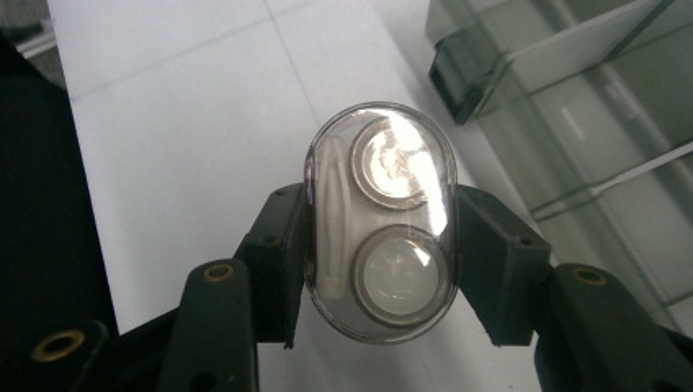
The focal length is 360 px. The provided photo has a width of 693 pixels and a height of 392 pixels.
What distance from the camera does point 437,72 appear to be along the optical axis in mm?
144

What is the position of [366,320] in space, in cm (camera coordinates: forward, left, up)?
(7.7, -0.5, -2.7)

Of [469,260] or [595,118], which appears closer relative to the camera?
[469,260]

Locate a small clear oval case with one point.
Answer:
(380, 221)

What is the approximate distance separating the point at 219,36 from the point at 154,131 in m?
0.057

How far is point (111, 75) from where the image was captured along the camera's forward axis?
0.573ft

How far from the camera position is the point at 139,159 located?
0.162m

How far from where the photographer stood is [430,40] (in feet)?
0.533

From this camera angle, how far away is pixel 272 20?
17.4cm

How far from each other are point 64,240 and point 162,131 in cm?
6.2

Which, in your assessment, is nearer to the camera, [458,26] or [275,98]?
[458,26]

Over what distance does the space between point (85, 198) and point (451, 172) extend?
6.34 inches

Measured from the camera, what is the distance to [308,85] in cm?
16.4

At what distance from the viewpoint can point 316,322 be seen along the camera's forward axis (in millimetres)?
138

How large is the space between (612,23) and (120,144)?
0.203 m

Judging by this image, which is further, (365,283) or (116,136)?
(116,136)

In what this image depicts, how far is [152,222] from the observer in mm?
154

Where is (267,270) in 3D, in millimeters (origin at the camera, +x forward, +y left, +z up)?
(69, 15, -15)
